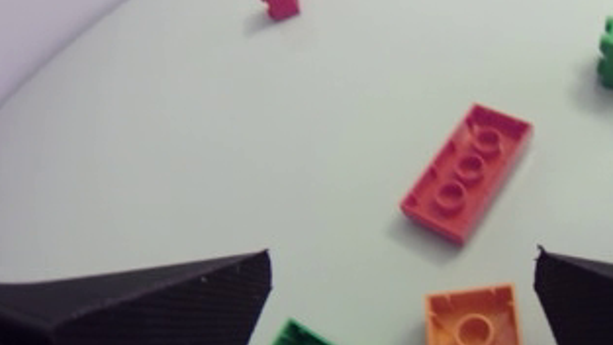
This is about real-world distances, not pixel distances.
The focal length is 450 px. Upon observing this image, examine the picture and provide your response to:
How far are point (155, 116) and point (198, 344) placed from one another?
0.270 meters

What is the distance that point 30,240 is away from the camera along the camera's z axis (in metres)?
0.311

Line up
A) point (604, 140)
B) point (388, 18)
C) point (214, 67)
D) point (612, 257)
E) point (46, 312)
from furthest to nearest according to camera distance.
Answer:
1. point (214, 67)
2. point (388, 18)
3. point (604, 140)
4. point (612, 257)
5. point (46, 312)

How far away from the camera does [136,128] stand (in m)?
0.325

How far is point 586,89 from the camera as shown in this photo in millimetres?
189

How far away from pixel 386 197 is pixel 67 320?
0.169m

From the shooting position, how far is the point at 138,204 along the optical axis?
0.899ft

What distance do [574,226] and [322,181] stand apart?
0.400ft

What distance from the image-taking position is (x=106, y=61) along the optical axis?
0.426m

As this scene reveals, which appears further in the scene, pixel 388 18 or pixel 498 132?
pixel 388 18

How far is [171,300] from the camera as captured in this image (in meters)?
0.072

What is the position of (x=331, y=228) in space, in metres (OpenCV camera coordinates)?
(0.011, 0.026, 0.206)

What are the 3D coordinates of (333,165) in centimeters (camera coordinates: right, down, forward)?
(1.4, -0.3, 22.7)

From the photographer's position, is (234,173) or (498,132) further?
(234,173)

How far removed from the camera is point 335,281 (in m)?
0.190

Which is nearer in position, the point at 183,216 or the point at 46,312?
the point at 46,312

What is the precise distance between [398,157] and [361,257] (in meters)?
0.054

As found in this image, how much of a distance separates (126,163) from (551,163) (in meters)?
0.271

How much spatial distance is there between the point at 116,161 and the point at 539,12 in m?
0.306

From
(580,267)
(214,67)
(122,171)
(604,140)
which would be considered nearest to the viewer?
(580,267)

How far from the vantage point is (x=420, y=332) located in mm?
163

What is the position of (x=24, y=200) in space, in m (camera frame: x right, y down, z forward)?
(-0.262, 0.029, 0.349)

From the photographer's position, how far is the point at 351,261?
0.632ft
